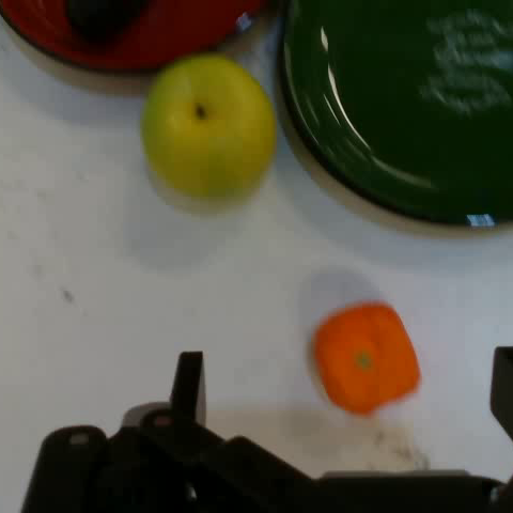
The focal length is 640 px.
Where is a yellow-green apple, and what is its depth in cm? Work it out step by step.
Location: (208, 125)
Endpoints: (203, 54), (213, 201)
Size in pixels = √((213 - 203)² + (201 - 54)²) = 147 px
Real size ≈ 8.6 cm
Distance from the camera = focal length · real size / size in pixels = 640 · 8.6 / 147 = 37.4 cm
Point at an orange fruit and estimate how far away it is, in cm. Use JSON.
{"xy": [366, 357], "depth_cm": 37.1}
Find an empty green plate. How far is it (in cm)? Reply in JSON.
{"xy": [343, 128], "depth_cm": 40.8}
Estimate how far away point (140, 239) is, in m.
0.436
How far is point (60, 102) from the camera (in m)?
0.466
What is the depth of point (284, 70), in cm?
41.4
